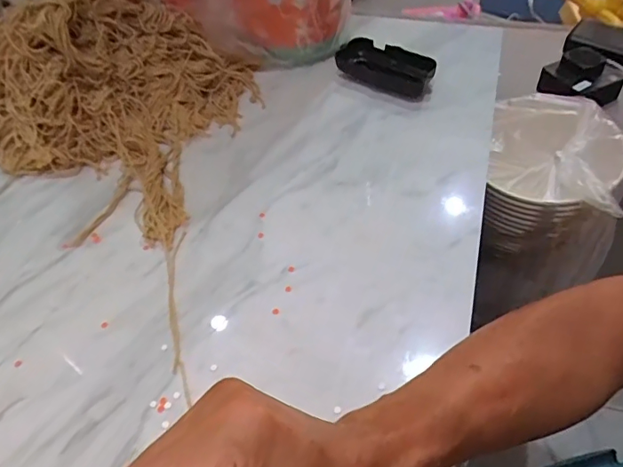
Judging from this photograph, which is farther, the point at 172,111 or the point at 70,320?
the point at 172,111

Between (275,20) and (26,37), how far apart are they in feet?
0.797

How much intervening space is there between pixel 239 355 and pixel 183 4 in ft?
1.350

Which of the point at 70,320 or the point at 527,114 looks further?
the point at 527,114

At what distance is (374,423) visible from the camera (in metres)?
0.269

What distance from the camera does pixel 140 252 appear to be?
44.8cm

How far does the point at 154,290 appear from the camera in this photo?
0.423 meters

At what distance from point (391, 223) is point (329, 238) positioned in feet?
0.188

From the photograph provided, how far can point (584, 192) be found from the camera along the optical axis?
45.1 cm

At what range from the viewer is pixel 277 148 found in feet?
1.684

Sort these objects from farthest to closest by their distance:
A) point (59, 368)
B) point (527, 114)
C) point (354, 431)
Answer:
point (527, 114) > point (59, 368) > point (354, 431)

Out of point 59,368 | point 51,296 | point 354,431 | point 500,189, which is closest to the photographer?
point 354,431

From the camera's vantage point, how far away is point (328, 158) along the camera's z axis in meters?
0.494

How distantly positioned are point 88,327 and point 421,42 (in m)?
0.468

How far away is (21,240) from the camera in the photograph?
1.534 feet

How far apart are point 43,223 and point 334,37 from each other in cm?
36.2

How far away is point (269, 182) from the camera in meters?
0.490

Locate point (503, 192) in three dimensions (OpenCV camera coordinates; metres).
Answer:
(0.188, -0.040, 0.481)

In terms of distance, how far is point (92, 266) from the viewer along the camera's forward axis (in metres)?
0.447

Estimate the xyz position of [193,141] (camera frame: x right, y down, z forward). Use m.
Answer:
(-0.121, -0.095, 0.529)

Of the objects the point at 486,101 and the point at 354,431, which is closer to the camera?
the point at 354,431

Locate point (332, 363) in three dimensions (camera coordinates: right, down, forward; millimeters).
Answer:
(16, 97, 374)

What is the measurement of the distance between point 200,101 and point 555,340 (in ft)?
1.391
